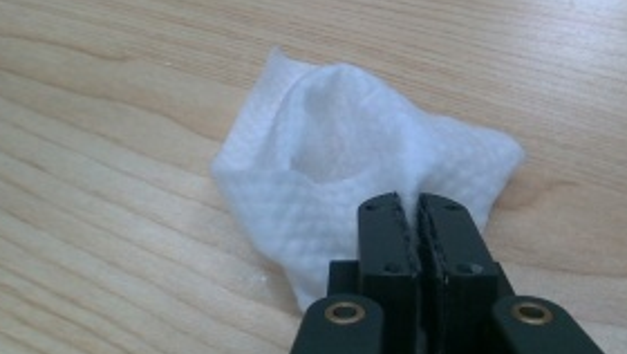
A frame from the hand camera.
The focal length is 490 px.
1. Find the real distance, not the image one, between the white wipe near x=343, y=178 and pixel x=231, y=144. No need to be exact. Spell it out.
three centimetres
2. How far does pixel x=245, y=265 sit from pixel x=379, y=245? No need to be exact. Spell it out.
four centimetres
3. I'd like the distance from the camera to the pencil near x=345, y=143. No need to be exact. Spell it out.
not in this picture
